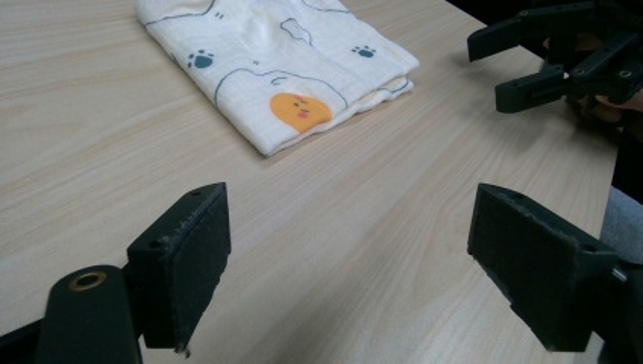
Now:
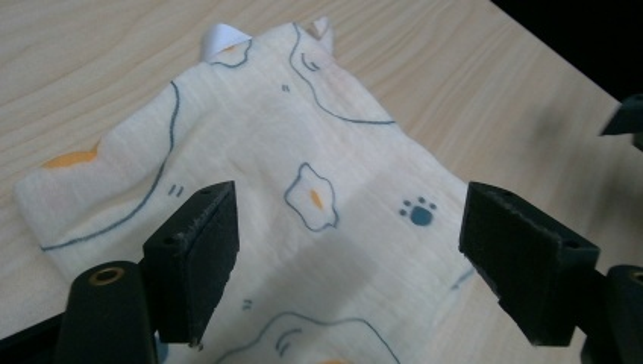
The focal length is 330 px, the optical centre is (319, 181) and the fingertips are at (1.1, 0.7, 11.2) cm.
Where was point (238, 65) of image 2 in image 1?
out of view
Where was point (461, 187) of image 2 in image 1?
[396, 46]
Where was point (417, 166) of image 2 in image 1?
[365, 32]
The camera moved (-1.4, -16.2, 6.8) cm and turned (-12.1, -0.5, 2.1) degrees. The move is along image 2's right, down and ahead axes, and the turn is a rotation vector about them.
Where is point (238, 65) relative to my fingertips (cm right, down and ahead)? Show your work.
Match in image 1: out of view, so can't triangulate
Depth by eye ~ 15.2 cm
Right of the camera = (x - centre x) * depth / focal length = (238 - 319) * 15.2 / 330 = -3.7 cm
Down from the camera = (y - centre y) * depth / focal length = (65 - 181) * 15.2 / 330 = -5.3 cm
From the fingertips = (right, down, depth) - fingertips = (-3.7, -5.3, 15.2) - (1.1, 0.7, 11.2) = (-4.8, -6.0, 4.0) cm
Between the fingers? no
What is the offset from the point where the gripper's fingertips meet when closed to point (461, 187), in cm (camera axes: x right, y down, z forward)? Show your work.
Match in image 1: (396, 46)
Lens distortion: small
Without the rotation = (396, 46) rotated by (12.1, 0.5, -2.1) degrees = (402, -48)
Shift in y = -48 - 187 = -235 px
Pixels from centre = -48 - 181 = -229 px
Depth = (focal length * move down - pixels from centre * move ahead) / shift = (330 * (-16.2) - (-229) * 6.8) / (-235) = (-5346 - (-1557.2)) / (-235) = -3788.8 / (-235) = 16.1 cm
Right of the camera = (x - centre x) * depth / focal length = (461 - 319) * 16.1 / 330 = 6.9 cm
Down from the camera = (y - centre y) * depth / focal length = (187 - 181) * 16.1 / 330 = 0.3 cm
From the fingertips = (right, down, depth) - fingertips = (6.9, 0.3, 16.1) - (1.1, 0.7, 11.2) = (5.8, -0.4, 4.9) cm
Between the fingers? no
